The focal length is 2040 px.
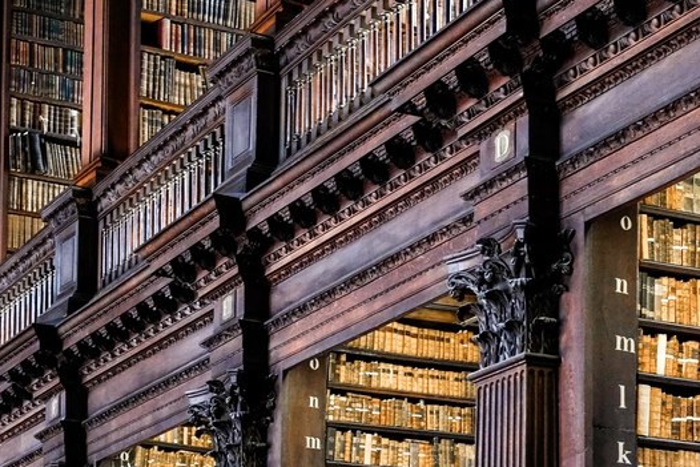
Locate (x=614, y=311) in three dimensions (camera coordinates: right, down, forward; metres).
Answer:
(0.79, 0.23, 6.13)

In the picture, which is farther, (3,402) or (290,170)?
(3,402)

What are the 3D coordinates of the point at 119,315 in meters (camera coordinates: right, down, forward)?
(-1.07, 0.38, 9.46)

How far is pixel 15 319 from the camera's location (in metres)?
11.2

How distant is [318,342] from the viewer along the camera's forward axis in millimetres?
7768

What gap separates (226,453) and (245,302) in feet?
2.00

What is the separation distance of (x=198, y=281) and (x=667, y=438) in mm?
2406

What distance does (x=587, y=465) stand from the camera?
6.03 meters

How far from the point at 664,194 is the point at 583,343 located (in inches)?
56.0

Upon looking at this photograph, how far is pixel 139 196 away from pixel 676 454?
3.39m

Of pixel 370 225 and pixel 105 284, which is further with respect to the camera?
pixel 105 284

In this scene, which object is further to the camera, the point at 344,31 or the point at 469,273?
the point at 344,31

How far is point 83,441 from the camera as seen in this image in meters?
10.1

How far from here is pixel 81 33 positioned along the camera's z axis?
503 inches

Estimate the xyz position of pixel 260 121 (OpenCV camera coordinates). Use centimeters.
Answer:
(-36, -45, 822)

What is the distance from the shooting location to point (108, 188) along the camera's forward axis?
10.0 m

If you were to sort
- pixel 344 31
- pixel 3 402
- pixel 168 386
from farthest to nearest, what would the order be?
1. pixel 3 402
2. pixel 168 386
3. pixel 344 31

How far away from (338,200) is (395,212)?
0.40 metres

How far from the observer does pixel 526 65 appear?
6357 mm

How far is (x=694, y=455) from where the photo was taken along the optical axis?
7209 mm

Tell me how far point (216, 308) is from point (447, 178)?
1927mm

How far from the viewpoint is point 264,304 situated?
8249 millimetres

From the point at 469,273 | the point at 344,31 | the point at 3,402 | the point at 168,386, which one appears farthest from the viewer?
the point at 3,402
